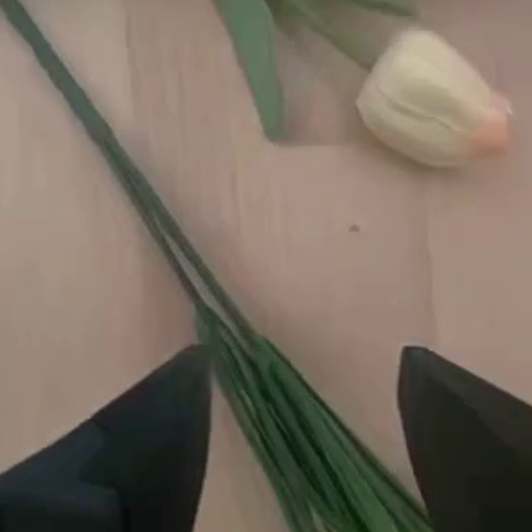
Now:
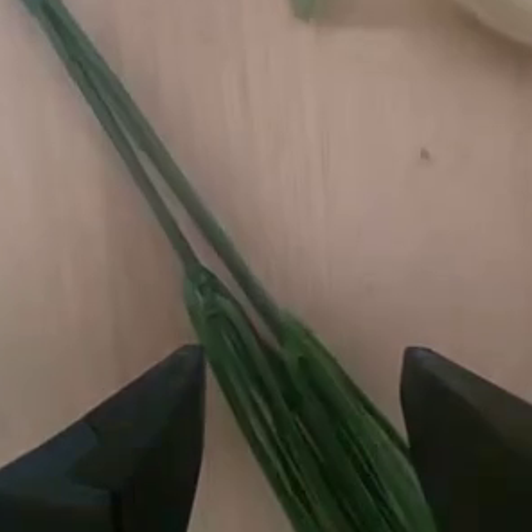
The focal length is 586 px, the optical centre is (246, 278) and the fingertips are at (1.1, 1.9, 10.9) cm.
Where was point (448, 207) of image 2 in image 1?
[371, 263]
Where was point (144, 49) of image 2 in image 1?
[168, 160]
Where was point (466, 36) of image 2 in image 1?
[379, 151]
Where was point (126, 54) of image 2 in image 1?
[155, 164]
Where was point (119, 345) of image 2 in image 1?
[149, 353]
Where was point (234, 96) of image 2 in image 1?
[226, 191]
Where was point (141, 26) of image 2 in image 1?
[164, 145]
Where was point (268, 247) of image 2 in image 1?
[249, 287]
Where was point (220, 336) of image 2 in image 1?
[217, 349]
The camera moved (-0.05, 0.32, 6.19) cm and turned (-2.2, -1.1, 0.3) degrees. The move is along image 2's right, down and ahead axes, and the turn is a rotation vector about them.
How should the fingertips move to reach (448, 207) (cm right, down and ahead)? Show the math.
Match in image 1: (371, 263)
Lens distortion: small
With the camera's turn undone = (371, 263) rotated by (2.2, 1.1, -0.3) degrees = (383, 240)
Parallax in x = 383 - 448 = -65 px
Pixels from centre = 383 - 246 = 137 px
Depth = (focal length * move right - pixels from centre * move ahead) / parallax = (586 * (-0.05) - 137 * 6.19) / (-65) = (-29.3 - 848.03) / (-65) = -877.33 / (-65) = 13.5 cm
Right of the camera = (x - centre x) * depth / focal length = (448 - 246) * 13.5 / 586 = 4.7 cm
Down from the camera = (y - centre y) * depth / focal length = (207 - 278) * 13.5 / 586 = -1.6 cm
Offset = (right, down, depth) - fingertips = (4.7, -1.6, 13.5) - (1.1, 1.9, 10.9) = (3.6, -3.5, 2.6) cm
Is that point where the fingertips would close? no
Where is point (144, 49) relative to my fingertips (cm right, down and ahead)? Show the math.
Match in image 1: (168, 160)
Lens distortion: small
With the camera's turn undone = (168, 160) rotated by (2.2, 1.1, -0.3) degrees = (178, 137)
Parallax in y = 137 - 49 = 88 px
Pixels from centre = 137 - 278 = -141 px
Depth = (focal length * move down - pixels from centre * move ahead) / parallax = (586 * 0.32 - (-141) * 6.19) / 88 = (187.52 - (-872.79)) / 88 = 1060.31 / 88 = 12.0 cm
Right of the camera = (x - centre x) * depth / focal length = (144 - 246) * 12.0 / 586 = -2.1 cm
Down from the camera = (y - centre y) * depth / focal length = (49 - 278) * 12.0 / 586 = -4.7 cm
Offset = (right, down, depth) - fingertips = (-2.1, -4.7, 12.0) - (1.1, 1.9, 10.9) = (-3.2, -6.6, 1.1) cm
Is that point where the fingertips would close? no
